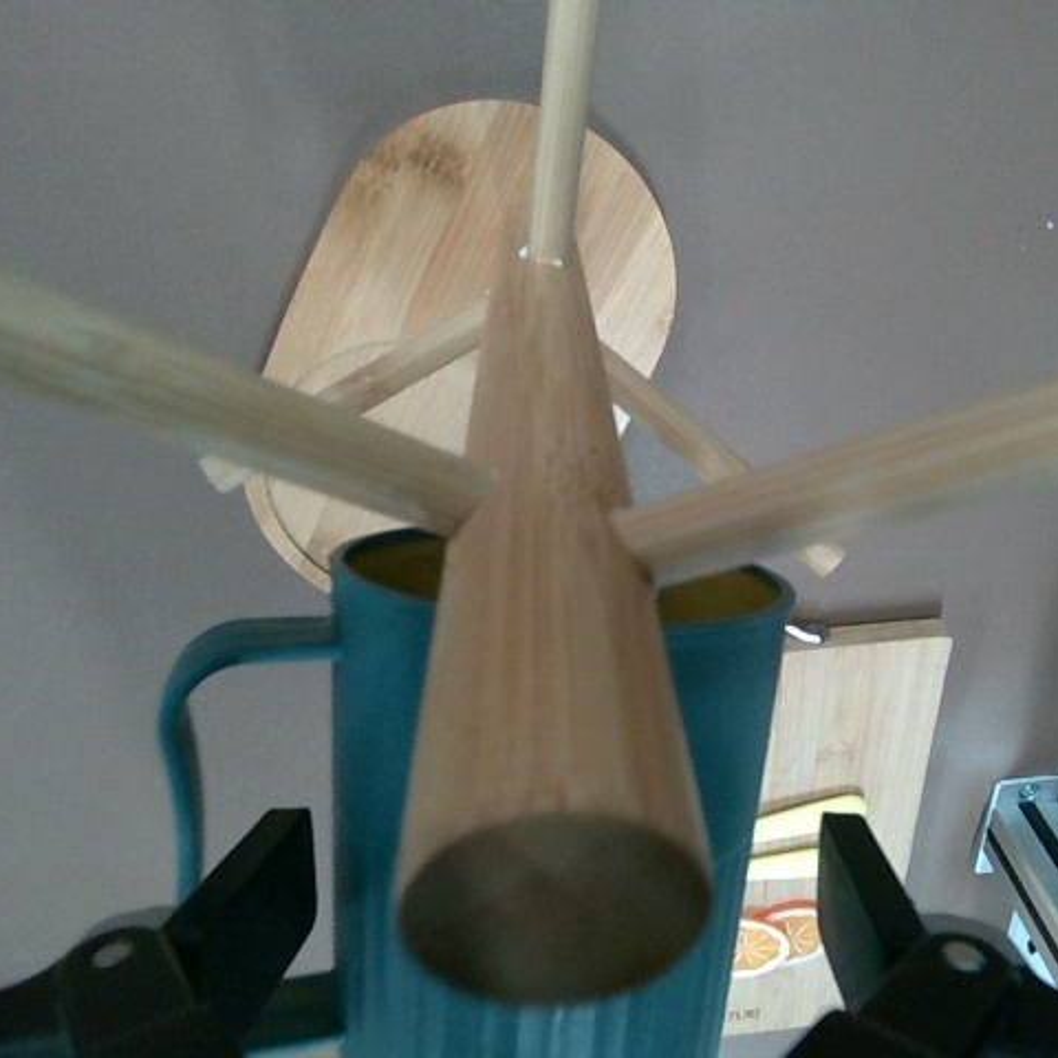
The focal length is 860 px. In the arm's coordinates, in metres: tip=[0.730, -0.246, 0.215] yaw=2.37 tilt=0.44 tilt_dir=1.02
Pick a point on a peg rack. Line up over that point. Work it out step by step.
Peg rack: at (534, 505)
Where the gripper would land: (538, 426)
Error right in the image ≈ -0.002 m
Error up in the image ≈ 0.092 m, ignoring height (the point only appears below the landing spot because of the viewpoint)
Image right, in the arm's axes = (cos(yaw), sin(yaw)) = (cos(2.37), sin(2.37)) = (-0.717, 0.697)
Image up, in the arm's axes = (-sin(yaw), cos(yaw)) = (-0.697, -0.717)
Move = error right * image right + error up * image up = -0.002 * (-0.717, 0.697) + 0.092 * (-0.697, -0.717) = (-0.063, -0.067) m
Goal = tip + move = (0.730, -0.246) + (-0.063, -0.067) = (0.667, -0.313) m
Distance to move = sqrt((-0.063)^2 + (-0.067)^2) = 0.092 m
Lined up before the move (within 0.02 m)? 0.092 >= 0.02, so no
